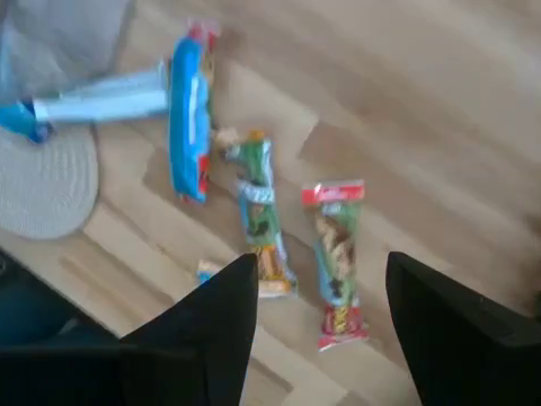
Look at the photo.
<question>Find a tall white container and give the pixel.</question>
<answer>No tall white container visible</answer>
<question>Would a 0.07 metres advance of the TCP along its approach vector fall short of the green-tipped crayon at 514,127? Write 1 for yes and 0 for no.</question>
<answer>Not in the image</answer>
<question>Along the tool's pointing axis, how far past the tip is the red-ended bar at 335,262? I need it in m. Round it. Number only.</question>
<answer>0.14</answer>
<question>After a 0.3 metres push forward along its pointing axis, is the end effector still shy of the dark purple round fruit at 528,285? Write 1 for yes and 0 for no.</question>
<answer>Not found</answer>
